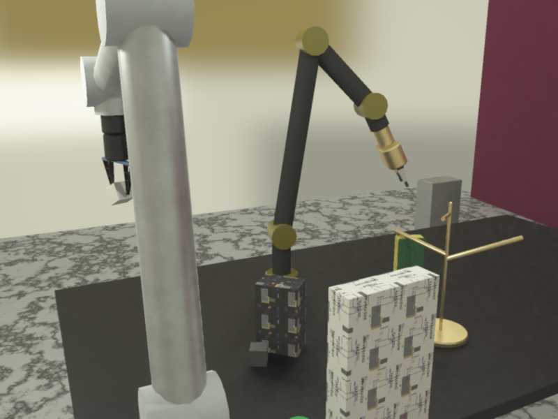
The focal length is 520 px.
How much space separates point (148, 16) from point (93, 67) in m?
0.451

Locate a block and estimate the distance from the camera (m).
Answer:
[258,354], 1.114 m

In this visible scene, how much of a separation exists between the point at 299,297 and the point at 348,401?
331mm

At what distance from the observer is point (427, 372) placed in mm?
914

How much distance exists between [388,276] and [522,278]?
0.919m

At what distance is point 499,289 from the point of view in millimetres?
1510

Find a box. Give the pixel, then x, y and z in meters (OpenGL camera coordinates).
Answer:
[281, 313], at (0.005, -0.229, -1.140)

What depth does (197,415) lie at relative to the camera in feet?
2.474

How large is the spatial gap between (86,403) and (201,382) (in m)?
0.361

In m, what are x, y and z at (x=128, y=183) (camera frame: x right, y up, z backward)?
(-0.339, 0.059, -1.171)

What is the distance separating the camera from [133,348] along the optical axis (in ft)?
3.924

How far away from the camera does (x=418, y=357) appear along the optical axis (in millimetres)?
891

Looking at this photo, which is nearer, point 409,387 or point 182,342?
point 182,342

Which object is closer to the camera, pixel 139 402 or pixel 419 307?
pixel 139 402

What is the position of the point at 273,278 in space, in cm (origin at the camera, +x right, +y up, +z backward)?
(-1.3, -15.7, -117.2)

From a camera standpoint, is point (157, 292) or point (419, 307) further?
point (419, 307)

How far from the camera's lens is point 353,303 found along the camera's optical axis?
0.787m

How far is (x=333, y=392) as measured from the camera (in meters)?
0.856

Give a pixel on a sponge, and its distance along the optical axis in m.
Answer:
[408, 253], 1.298 m

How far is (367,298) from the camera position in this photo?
2.622ft
